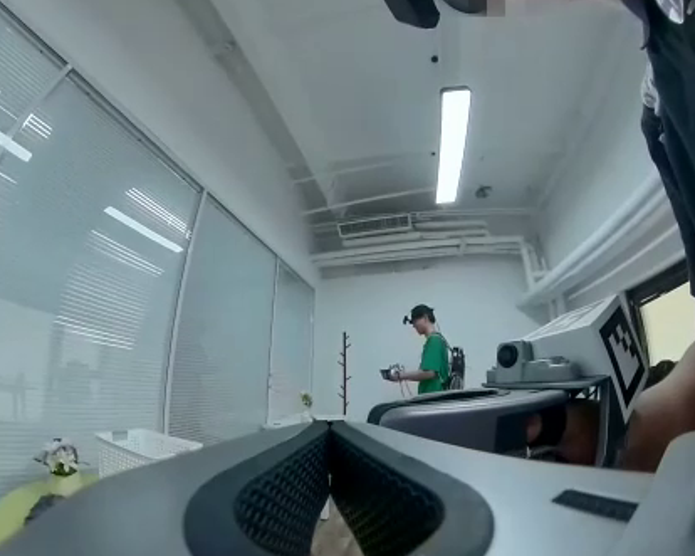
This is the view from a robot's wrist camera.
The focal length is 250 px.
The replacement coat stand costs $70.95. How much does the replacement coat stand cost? $70.95
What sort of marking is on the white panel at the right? A blocky black-and-white marker pattern
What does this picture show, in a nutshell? It shows a gripper's view of a white room where a person in a green shirt is handling some equipment.
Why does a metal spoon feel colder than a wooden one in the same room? Metal conducts heat away from your hand faster than wood does.
is the camera less than 5 meters away from the surface at <548, 152>
(Y/N) Y
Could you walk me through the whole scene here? A gripper reaches into a bright white room with pipes along the ceiling and large glass panels with blinds on the left. A person in a green shirt and dark cap stands near the back, holding some equipment and wearing a backpack. Nearby are a white basket, some flowers and a coat stand, while part of another person shows on the right.
